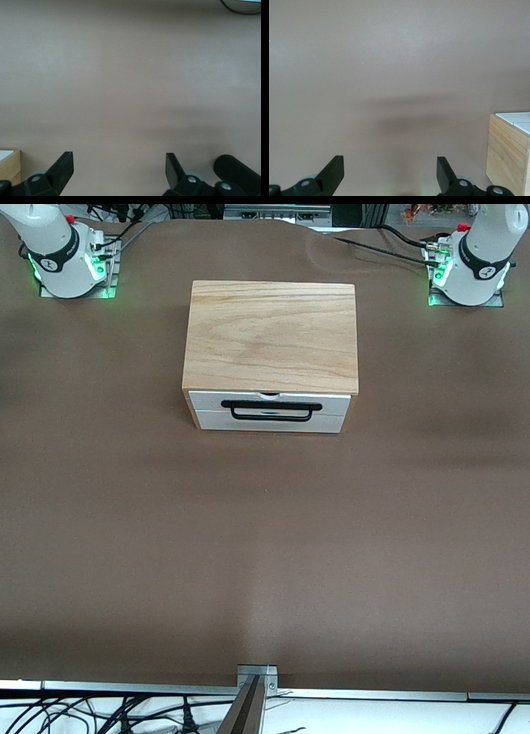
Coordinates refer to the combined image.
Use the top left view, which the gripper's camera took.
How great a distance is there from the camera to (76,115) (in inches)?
21.19

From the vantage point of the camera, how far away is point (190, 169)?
59.5cm

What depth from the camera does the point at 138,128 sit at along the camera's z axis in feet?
1.835

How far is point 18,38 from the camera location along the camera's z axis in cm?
49.3

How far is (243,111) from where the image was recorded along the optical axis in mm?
578

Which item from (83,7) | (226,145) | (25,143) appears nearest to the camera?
(83,7)

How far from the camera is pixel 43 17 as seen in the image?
1.609ft

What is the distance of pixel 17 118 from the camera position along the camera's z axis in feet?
1.726

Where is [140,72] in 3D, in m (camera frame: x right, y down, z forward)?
(0.030, -0.087, 0.534)

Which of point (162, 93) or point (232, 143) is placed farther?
point (232, 143)

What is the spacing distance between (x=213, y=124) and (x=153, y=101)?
0.241m

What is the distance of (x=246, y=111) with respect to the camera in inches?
22.79

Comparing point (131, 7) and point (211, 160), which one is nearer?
point (131, 7)

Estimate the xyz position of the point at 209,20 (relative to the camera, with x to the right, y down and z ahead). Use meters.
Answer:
(0.261, -0.263, 0.525)

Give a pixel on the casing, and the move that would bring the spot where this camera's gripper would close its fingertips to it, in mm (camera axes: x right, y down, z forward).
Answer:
[9, 168], offset (-371, 158, 325)

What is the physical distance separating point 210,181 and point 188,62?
46.4 centimetres

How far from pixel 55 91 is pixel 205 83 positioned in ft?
1.696

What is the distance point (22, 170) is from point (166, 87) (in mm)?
583
